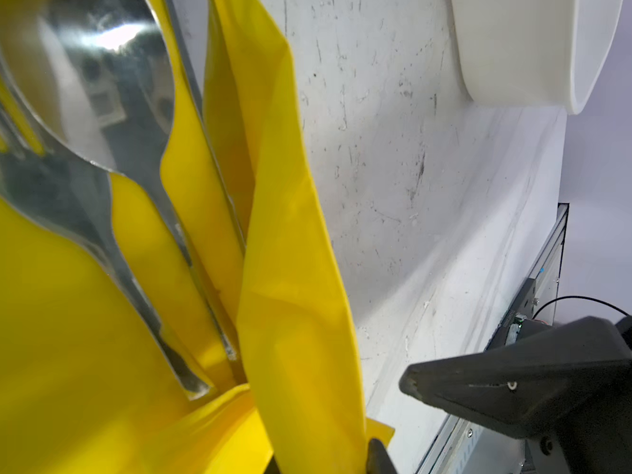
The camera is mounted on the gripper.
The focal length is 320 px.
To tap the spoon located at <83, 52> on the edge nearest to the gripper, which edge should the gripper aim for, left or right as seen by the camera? right
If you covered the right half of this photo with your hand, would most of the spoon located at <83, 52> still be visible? yes
